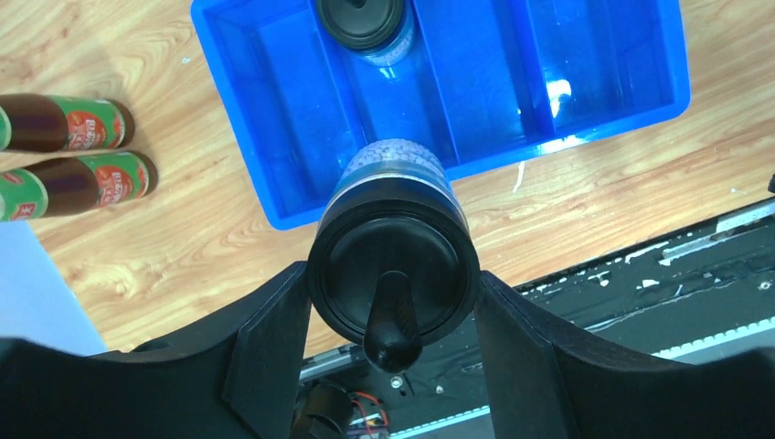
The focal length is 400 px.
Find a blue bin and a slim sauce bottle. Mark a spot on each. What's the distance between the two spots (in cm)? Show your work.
Blue bin: pixel (531, 77), depth: about 35.7 cm
Slim sauce bottle: pixel (49, 123), depth: about 33.6 cm
Offset in the image plane: about 42.5 cm
Depth offset = 35.7 - 33.6 = 2.1 cm
Total distance = sqrt(offset in the image plane^2 + depth offset^2) = sqrt(42.5^2 + 2.1^2) = 42.6 cm
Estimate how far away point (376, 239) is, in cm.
13.1
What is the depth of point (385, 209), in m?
0.130
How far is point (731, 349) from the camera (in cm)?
41.2
